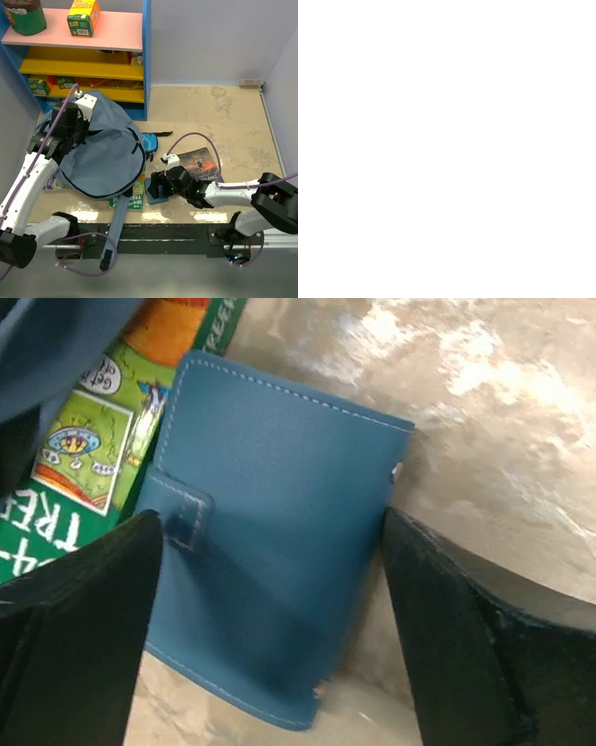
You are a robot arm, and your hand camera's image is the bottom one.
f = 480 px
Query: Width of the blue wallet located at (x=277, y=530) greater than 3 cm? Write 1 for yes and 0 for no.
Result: 1
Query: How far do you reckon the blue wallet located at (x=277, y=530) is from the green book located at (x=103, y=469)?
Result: I get 7.0 cm.
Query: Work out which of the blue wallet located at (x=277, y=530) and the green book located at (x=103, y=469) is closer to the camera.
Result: The blue wallet is closest.
